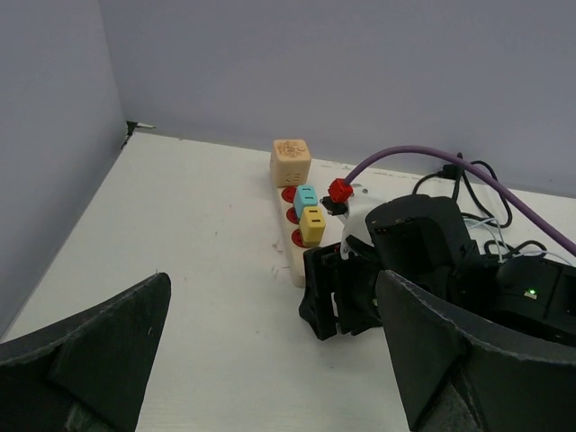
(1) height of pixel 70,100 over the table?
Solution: 4.7 inches
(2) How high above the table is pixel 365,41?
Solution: 8.6 inches
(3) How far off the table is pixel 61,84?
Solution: 5.8 inches
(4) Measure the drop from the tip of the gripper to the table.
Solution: 11.8 inches
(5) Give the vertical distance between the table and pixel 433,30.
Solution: 10.0 inches
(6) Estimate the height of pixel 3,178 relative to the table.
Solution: 4.4 inches
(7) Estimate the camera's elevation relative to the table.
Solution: 16.7 inches
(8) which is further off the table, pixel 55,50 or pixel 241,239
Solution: pixel 55,50
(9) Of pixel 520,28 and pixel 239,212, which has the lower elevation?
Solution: pixel 239,212
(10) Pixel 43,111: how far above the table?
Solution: 5.4 inches
